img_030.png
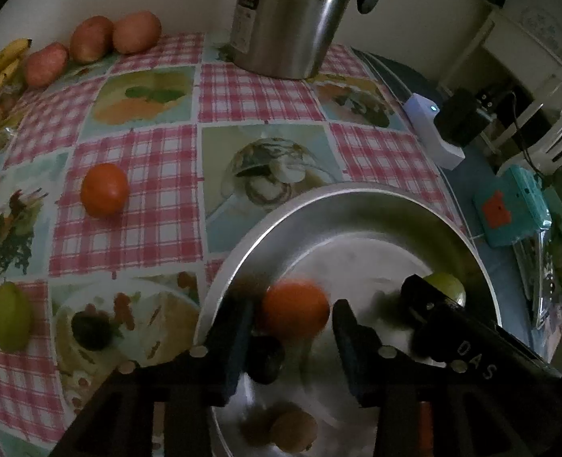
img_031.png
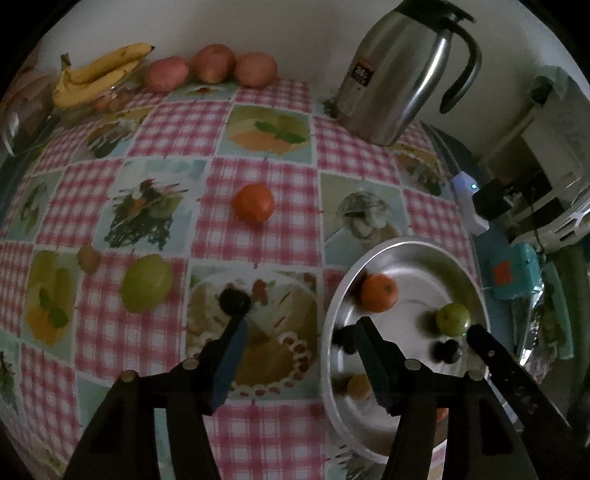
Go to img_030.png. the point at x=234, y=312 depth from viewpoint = 10.5 centimeters
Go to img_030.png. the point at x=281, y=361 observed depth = 11.7 centimeters
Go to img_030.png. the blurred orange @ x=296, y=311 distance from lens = 11.9 centimeters
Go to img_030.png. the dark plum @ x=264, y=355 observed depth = 11.3 centimeters
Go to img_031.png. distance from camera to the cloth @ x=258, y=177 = 23.2 centimeters
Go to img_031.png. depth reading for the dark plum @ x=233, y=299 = 16.6 centimeters
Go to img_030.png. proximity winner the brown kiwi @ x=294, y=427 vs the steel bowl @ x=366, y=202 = the brown kiwi
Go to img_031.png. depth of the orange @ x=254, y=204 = 18.8 centimeters
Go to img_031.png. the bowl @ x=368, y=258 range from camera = 18.9 centimeters
